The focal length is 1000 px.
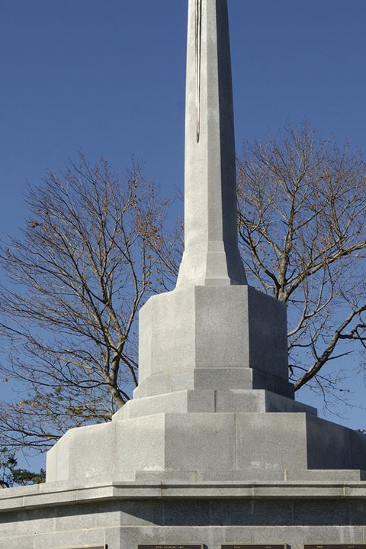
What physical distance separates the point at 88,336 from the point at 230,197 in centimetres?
1245

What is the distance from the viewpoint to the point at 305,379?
2565 centimetres

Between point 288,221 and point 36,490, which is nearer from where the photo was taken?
point 36,490

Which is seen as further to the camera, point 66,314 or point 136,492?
point 66,314

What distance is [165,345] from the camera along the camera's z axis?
538 inches

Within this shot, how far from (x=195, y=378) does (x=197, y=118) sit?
3914mm

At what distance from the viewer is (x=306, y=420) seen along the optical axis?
494 inches

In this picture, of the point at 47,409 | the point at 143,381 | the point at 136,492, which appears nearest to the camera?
the point at 136,492

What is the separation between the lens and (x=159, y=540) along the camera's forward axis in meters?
11.7

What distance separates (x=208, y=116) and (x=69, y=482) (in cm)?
560

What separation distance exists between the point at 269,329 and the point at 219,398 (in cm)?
155

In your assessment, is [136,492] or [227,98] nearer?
[136,492]

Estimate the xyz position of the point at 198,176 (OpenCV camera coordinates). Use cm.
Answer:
(22, -140, 1436)

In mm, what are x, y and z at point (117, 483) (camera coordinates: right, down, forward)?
(-772, 2439, 11589)

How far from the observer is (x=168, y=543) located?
38.2 ft

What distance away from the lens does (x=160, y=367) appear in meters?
13.6

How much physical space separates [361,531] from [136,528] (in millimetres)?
2697

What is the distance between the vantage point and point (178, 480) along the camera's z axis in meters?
11.8

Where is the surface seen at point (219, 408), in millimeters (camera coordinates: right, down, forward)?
(465, 1714, 12769)

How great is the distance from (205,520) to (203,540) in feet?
0.77

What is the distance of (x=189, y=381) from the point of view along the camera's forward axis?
13106 mm

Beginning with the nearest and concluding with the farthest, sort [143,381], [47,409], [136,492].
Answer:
[136,492]
[143,381]
[47,409]

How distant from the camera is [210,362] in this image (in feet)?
43.6
